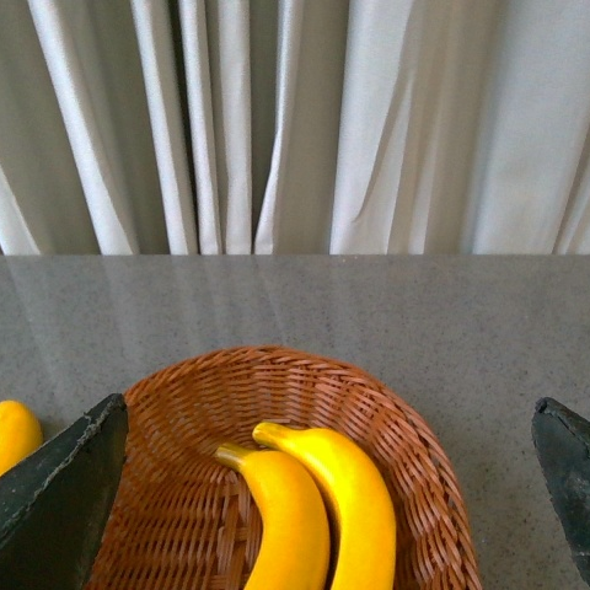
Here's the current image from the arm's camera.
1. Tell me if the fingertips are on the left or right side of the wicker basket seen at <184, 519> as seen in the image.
Right
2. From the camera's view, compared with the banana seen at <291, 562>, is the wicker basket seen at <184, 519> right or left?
Left
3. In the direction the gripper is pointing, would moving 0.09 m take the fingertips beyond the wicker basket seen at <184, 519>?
No
